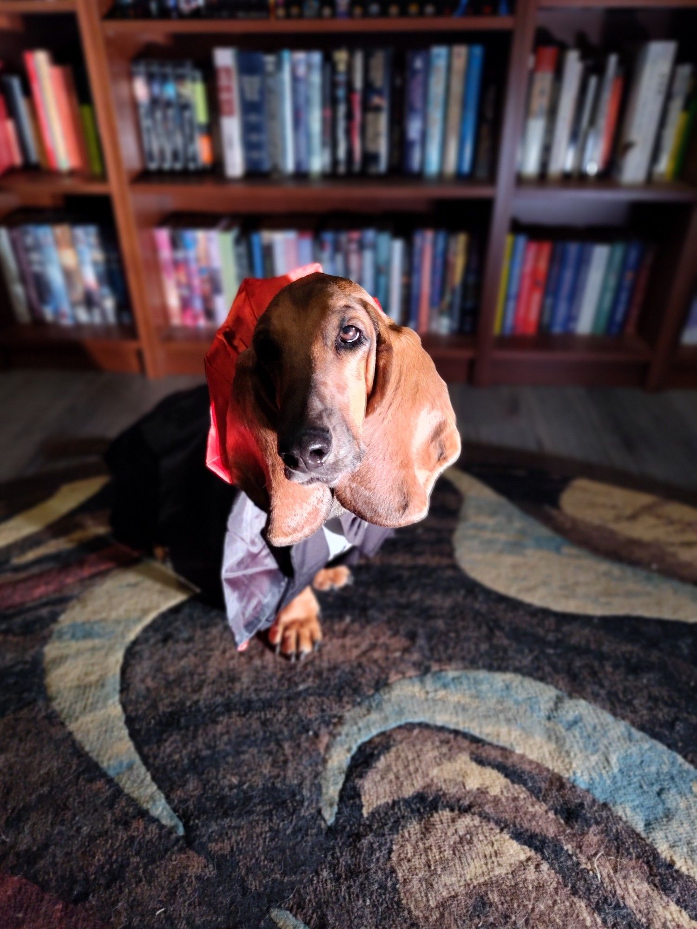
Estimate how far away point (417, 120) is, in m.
1.685
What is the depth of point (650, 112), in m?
1.643
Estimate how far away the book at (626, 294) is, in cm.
189.8
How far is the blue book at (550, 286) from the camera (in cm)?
190.4
